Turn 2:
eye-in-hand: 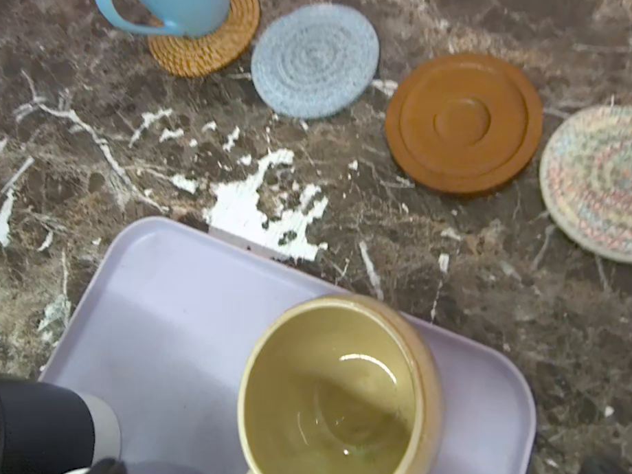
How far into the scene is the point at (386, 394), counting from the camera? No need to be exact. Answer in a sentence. Measured from the camera, the point at (386, 394) is 26 cm away.
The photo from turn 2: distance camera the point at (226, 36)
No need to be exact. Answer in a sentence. The z-distance from the camera to the point at (226, 36) is 41 cm.
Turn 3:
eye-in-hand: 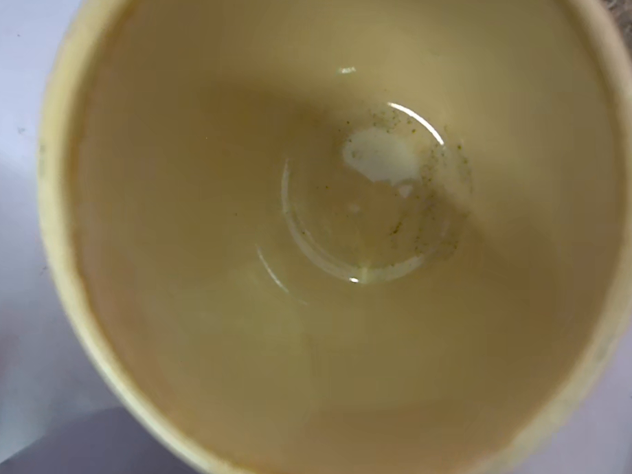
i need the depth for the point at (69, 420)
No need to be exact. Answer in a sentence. The photo places the point at (69, 420) at a depth of 17 cm.
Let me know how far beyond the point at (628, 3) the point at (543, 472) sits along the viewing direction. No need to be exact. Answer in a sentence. From the camera, the point at (543, 472) is more distant than the point at (628, 3) by 2 cm.
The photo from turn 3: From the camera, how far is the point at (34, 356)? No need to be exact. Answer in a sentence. The camera sees the point at (34, 356) at a depth of 17 cm.
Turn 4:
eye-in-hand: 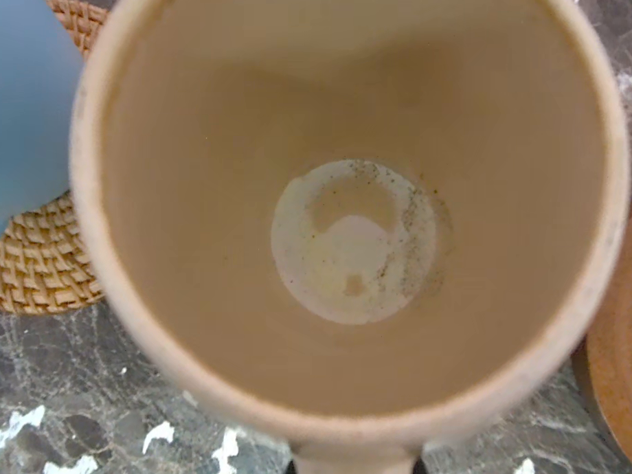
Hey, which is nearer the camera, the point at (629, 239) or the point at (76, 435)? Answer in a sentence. When the point at (629, 239) and the point at (76, 435) are compared by distance to the camera, the closer is the point at (629, 239).
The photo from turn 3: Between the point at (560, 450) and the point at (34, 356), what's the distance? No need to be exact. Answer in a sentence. The vector from the point at (560, 450) to the point at (34, 356) has a length of 19 cm.
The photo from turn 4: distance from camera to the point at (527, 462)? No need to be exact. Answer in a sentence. The camera sees the point at (527, 462) at a depth of 16 cm.
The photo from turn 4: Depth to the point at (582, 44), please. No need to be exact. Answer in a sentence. From the lens, the point at (582, 44) is about 7 cm away.
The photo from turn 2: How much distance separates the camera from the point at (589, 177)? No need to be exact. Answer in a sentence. The range from the camera to the point at (589, 177) is 29 cm.
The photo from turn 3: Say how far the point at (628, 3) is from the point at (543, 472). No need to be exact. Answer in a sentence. The estimated distance from the point at (543, 472) to the point at (628, 3) is 15 cm.
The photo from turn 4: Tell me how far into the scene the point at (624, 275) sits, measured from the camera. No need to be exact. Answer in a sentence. The point at (624, 275) lies at roughly 15 cm from the camera.
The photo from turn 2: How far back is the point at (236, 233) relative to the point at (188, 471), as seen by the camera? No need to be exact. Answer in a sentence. Along the optical axis, the point at (236, 233) is offset behind the point at (188, 471) by 6 cm.
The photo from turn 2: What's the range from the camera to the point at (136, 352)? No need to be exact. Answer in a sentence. Seen from the camera, the point at (136, 352) lies at a depth of 34 cm.
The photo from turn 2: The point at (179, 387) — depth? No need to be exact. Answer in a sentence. The camera depth at the point at (179, 387) is 32 cm.
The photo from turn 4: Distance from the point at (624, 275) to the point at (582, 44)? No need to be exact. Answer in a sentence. The distance of the point at (582, 44) from the point at (624, 275) is about 11 cm.
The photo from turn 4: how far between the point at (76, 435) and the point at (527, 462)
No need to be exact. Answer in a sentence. The real-world distance between the point at (76, 435) and the point at (527, 462) is approximately 16 cm.
